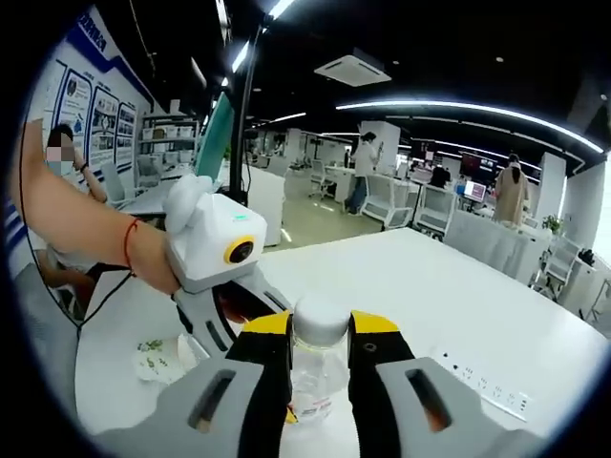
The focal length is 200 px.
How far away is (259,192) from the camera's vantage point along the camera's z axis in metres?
1.88

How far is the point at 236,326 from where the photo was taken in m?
0.28

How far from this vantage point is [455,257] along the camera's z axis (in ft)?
2.11

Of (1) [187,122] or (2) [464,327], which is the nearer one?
(2) [464,327]

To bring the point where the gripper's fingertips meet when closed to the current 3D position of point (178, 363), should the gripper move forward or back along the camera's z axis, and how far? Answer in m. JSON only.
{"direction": "forward", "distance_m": 0.053}

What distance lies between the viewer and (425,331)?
1.001ft

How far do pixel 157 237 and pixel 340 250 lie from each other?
0.52 metres

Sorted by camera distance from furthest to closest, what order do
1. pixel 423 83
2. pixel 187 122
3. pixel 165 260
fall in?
1. pixel 187 122
2. pixel 423 83
3. pixel 165 260

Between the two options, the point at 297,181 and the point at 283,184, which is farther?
the point at 297,181

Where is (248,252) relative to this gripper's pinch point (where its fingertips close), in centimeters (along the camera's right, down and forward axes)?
(-6.1, -3.4, 1.2)

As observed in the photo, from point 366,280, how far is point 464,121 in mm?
5622

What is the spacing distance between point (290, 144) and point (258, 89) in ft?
5.87

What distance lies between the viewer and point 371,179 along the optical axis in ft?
7.75

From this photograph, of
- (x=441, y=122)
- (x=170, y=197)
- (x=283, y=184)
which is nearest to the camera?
(x=170, y=197)

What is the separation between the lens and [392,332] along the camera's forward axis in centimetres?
8.0

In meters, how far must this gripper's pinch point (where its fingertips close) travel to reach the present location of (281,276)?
0.34

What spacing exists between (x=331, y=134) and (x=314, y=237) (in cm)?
380.6

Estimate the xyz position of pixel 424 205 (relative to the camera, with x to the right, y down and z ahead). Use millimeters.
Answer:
(1421, -226, 2379)

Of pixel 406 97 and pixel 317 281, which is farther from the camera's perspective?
pixel 406 97

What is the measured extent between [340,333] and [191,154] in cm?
457.3

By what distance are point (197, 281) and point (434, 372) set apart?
0.459 feet

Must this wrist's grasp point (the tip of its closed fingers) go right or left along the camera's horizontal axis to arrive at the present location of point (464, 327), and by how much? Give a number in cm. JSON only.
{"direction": "right", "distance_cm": 30.7}

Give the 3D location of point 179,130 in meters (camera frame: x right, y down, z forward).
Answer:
(-3.026, -2.054, 3.361)

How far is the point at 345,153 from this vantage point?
5.10 metres

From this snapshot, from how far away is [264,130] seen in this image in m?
4.96

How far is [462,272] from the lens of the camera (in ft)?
1.75

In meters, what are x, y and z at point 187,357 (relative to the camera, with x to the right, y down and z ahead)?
(-0.186, 0.195, 0.197)
